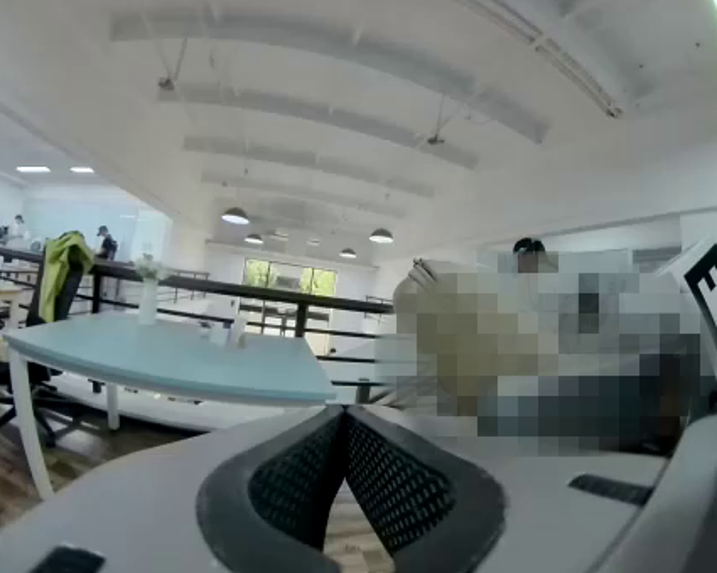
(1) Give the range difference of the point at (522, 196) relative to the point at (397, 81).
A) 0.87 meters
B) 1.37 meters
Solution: A
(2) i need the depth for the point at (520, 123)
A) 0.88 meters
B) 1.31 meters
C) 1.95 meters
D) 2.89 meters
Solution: D
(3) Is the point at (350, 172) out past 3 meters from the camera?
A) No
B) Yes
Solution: B
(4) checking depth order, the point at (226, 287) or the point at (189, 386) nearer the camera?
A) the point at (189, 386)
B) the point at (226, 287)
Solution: A
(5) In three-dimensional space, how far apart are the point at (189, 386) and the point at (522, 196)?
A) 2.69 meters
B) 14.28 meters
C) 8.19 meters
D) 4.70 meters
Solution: D
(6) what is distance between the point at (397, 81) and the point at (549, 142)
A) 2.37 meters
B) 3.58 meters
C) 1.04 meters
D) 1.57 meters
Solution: A
